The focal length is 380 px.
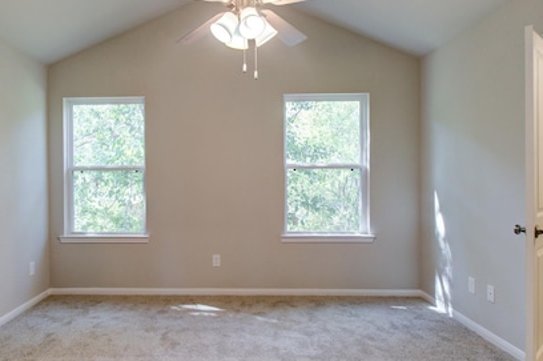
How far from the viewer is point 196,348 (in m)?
2.60

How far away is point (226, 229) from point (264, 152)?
85 centimetres

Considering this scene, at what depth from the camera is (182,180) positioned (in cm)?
367

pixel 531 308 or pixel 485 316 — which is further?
pixel 485 316

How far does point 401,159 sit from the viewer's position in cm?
389

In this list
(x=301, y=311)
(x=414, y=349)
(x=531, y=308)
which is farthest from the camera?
(x=301, y=311)

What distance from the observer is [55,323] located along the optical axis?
9.53ft

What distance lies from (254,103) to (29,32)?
2.06m

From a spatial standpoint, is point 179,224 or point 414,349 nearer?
point 414,349

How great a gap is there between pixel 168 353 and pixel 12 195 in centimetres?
186

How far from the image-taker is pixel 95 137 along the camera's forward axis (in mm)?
3626

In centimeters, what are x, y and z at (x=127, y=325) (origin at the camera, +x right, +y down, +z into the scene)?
(-115, 114, 292)

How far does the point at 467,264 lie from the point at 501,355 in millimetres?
665

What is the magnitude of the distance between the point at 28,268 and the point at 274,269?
90.3 inches

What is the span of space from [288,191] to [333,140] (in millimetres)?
681

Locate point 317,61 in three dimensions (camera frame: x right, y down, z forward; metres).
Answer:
(0.43, -1.17, 3.75)

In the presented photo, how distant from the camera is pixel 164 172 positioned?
3641mm

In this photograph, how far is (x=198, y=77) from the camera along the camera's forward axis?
364 centimetres

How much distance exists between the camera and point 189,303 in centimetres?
347

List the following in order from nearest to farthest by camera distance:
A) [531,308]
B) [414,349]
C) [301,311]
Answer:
[531,308] < [414,349] < [301,311]

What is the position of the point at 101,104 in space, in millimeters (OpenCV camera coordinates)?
(-1740, -776, 3629)

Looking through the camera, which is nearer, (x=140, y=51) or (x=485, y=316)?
(x=485, y=316)

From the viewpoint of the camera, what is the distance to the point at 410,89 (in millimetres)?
3862
